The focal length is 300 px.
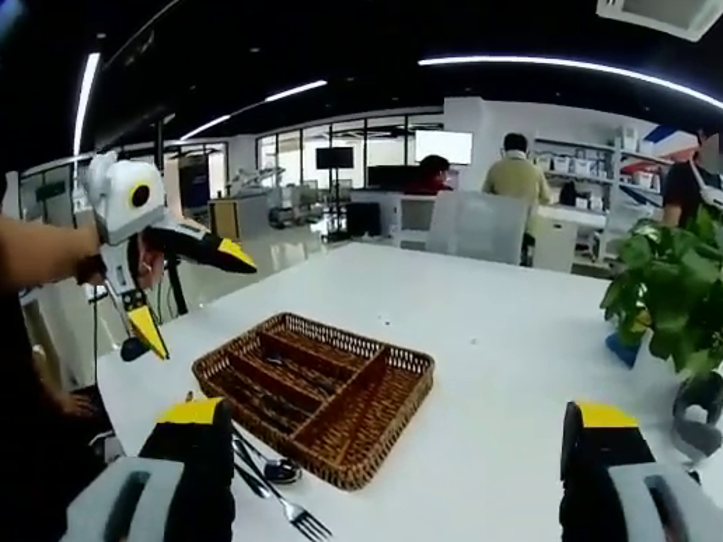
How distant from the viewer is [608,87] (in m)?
2.512

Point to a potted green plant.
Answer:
(685, 290)

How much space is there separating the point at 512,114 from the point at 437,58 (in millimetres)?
1931

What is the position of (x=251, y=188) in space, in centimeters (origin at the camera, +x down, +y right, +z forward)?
(-165.4, -224.7, 554.3)

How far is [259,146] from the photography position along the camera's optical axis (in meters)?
6.466

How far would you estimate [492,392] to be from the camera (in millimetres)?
437

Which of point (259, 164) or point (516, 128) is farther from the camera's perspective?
point (259, 164)

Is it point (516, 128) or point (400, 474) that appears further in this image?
point (516, 128)

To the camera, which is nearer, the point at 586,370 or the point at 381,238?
the point at 586,370

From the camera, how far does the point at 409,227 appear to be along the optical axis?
2.147 meters

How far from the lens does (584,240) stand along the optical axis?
8.573 ft

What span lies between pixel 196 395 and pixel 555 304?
931mm

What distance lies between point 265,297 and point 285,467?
0.606m

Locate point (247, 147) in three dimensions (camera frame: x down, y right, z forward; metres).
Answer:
(-2.915, -2.784, 6.279)

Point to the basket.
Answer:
[314,395]

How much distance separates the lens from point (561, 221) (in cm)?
229.0

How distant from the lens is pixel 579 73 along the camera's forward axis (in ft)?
8.288

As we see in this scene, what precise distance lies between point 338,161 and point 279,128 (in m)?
2.838

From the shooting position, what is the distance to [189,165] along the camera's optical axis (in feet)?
18.635

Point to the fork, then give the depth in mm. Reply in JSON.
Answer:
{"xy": [290, 504], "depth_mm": 262}
